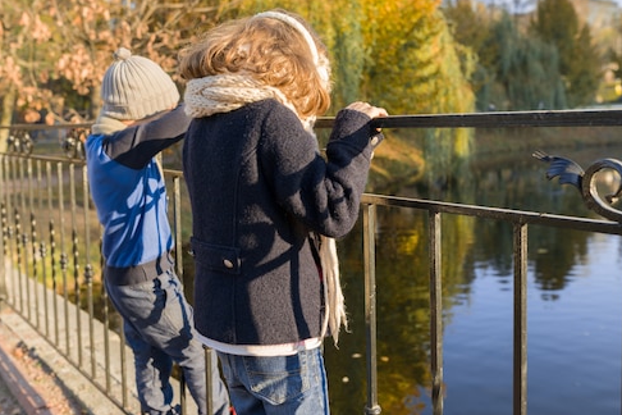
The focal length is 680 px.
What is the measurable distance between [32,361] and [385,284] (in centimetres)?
634

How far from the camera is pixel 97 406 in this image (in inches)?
120

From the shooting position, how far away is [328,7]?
42.6 feet

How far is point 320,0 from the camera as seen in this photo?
12864 millimetres

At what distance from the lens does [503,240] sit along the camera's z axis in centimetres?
1301

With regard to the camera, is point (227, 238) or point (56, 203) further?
point (56, 203)

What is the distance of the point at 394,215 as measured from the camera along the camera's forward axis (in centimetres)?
1529

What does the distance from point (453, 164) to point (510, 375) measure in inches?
432

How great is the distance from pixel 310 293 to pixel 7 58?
7.96 meters

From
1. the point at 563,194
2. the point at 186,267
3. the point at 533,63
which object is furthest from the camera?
the point at 533,63

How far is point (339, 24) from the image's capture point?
13310mm

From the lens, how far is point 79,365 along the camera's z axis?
3.39 meters

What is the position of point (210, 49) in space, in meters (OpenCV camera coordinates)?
(-0.23, -0.36, 1.54)

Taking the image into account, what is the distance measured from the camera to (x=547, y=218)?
4.08 feet

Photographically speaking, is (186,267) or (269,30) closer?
(269,30)

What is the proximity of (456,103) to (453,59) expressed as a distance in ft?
3.88

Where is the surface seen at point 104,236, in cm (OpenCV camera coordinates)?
(-78, 11, 258)

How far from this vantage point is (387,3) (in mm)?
15887

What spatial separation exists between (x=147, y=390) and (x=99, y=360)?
4.01 feet

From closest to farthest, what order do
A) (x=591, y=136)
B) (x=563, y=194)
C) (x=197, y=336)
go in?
(x=197, y=336)
(x=563, y=194)
(x=591, y=136)

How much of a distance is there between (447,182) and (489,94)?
301 inches

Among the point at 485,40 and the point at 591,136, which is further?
the point at 591,136

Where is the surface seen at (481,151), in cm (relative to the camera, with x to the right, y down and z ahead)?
(648, -211, 2536)
